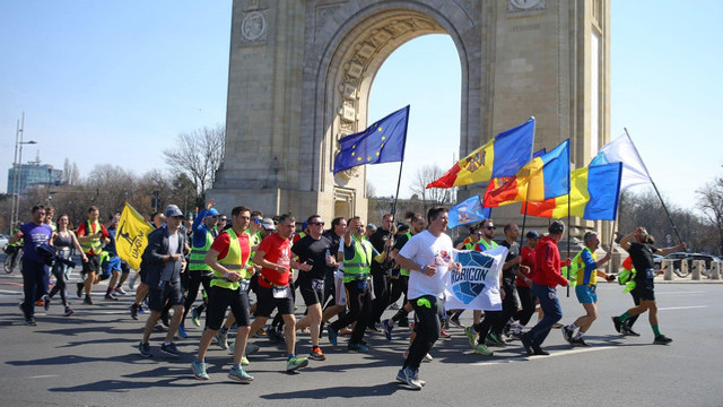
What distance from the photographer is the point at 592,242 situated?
35.0 feet

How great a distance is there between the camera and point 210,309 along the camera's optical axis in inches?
275

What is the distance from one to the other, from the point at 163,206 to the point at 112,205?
31.2 feet

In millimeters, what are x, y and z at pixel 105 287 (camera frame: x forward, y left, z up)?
(17359, 7028, -2312)

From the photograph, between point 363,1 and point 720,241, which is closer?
point 363,1

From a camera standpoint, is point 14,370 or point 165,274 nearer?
point 14,370

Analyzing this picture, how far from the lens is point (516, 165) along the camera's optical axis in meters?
12.6

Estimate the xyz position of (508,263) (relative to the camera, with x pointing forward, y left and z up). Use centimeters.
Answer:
(941, -219, -90)

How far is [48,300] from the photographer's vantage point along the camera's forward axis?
11.5 metres

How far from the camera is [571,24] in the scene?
2409 cm

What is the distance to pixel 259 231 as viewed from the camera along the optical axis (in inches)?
499

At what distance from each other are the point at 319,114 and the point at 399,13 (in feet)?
19.0

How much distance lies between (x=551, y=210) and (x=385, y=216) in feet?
13.4

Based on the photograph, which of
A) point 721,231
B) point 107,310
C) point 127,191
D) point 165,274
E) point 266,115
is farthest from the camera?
point 127,191

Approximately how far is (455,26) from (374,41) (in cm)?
504

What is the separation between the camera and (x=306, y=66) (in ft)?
96.6

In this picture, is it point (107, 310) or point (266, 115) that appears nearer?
point (107, 310)

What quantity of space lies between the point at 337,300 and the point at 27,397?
15.8ft

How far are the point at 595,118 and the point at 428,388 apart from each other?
22.6 metres

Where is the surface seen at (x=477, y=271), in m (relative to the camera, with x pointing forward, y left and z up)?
(9.04, -1.66, -0.98)

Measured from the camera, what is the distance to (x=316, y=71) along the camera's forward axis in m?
29.3

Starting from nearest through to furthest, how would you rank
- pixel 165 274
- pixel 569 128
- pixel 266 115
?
pixel 165 274
pixel 569 128
pixel 266 115

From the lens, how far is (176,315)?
823 centimetres
